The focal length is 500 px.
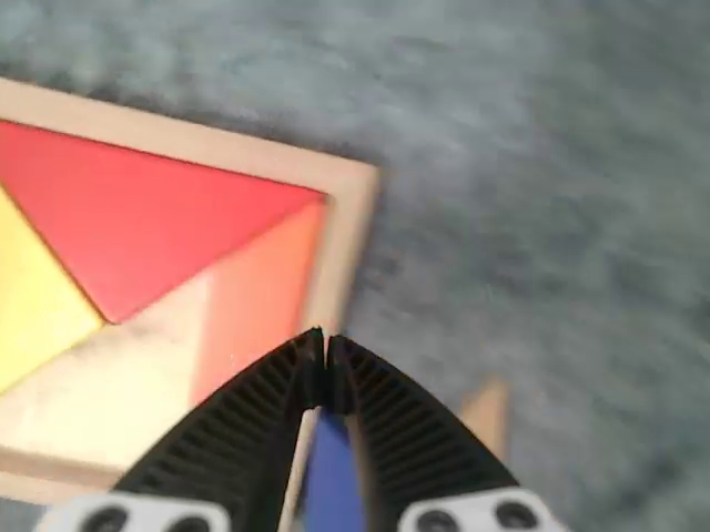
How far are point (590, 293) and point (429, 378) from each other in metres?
0.06

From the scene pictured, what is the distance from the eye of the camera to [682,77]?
0.14 meters

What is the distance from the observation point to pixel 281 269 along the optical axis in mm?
148

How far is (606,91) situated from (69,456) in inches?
7.83

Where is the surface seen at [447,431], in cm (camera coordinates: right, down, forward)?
(1.8, 3.2, 9.3)

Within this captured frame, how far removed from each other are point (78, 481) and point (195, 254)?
8.6 cm

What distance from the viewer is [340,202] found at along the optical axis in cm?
14.1

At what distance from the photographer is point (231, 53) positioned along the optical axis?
14.2 centimetres

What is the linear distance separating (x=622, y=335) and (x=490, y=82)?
0.09m

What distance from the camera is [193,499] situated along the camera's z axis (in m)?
0.08

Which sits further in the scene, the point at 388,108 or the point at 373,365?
the point at 388,108

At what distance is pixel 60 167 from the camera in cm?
13.8

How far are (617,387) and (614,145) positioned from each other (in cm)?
7.5

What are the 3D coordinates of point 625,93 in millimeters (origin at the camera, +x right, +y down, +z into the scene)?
(77, -47, 141)

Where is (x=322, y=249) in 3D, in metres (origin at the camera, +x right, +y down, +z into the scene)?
(-0.008, -0.003, 0.144)

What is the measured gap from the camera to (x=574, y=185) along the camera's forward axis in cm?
14.7

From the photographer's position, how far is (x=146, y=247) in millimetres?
142

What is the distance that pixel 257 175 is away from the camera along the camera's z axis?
0.14m

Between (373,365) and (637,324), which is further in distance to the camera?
(637,324)

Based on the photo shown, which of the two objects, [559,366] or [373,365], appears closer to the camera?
[373,365]

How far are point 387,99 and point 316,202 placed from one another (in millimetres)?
36
